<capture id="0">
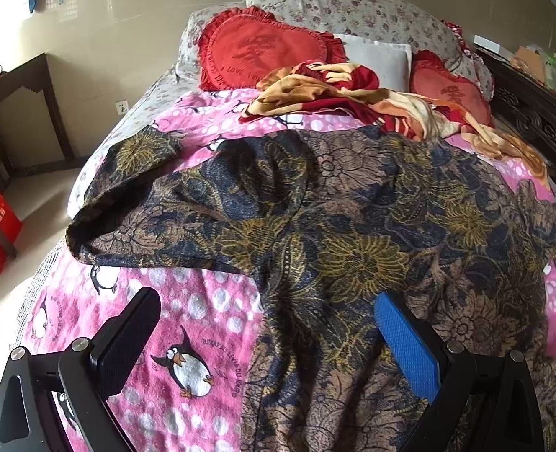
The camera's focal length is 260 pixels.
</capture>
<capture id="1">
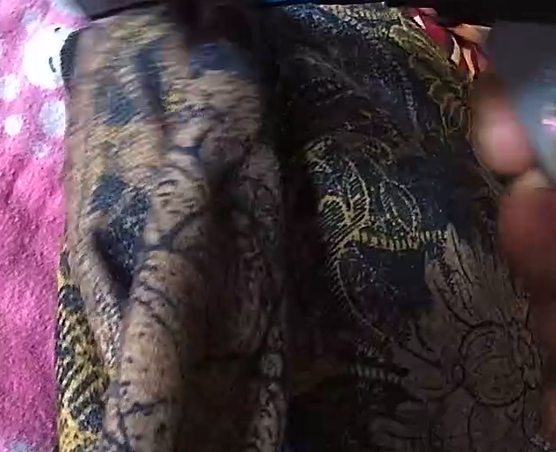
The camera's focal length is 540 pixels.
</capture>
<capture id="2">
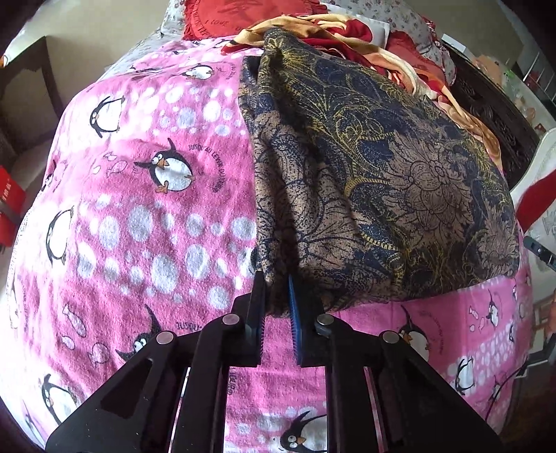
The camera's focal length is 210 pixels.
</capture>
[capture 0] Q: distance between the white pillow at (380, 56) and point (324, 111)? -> About 53 centimetres
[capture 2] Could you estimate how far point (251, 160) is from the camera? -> About 17 centimetres
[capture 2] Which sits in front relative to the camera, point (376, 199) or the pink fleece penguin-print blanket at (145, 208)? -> The pink fleece penguin-print blanket at (145, 208)
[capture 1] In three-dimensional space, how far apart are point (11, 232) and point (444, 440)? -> About 15 centimetres
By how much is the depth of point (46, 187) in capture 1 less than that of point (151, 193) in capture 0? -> 15 centimetres
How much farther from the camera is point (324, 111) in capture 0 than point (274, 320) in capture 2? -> 23 centimetres
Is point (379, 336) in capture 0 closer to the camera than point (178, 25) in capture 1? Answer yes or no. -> No
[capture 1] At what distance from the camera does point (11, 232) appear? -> About 12 centimetres
